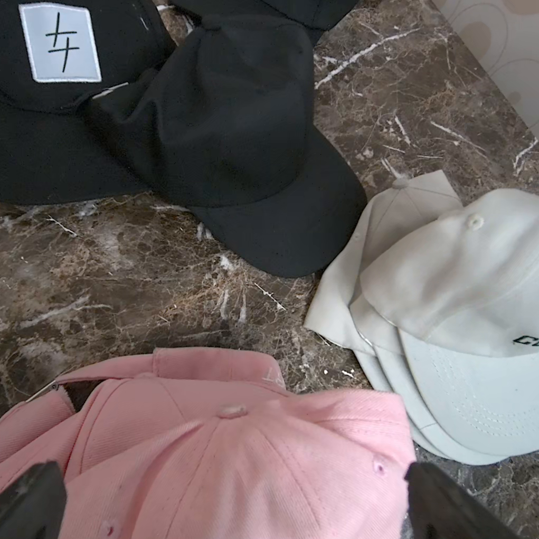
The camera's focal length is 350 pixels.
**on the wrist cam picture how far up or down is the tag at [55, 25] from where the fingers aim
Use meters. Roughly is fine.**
A correction of 0.13 m up.

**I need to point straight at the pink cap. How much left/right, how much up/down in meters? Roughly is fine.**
0.00 m right and 0.04 m down.

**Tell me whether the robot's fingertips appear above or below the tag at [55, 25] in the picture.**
The robot's fingertips appear below the tag at [55, 25] in the picture.

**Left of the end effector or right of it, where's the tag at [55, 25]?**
Left, I think.

